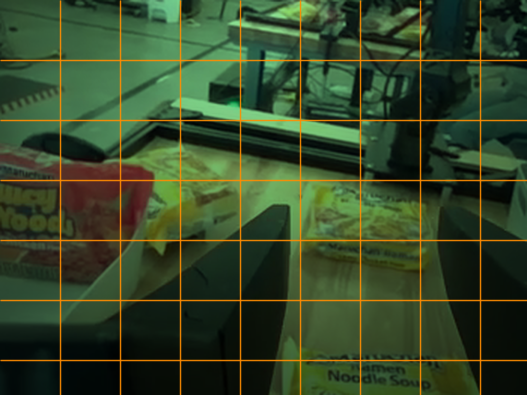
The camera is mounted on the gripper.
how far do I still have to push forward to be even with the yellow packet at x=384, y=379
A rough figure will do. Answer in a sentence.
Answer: The yellow packet at x=384, y=379 is 16 cm ahead.
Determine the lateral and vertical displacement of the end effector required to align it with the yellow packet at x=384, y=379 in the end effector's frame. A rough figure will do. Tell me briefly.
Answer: Roughly 3 cm right and 20 cm down.
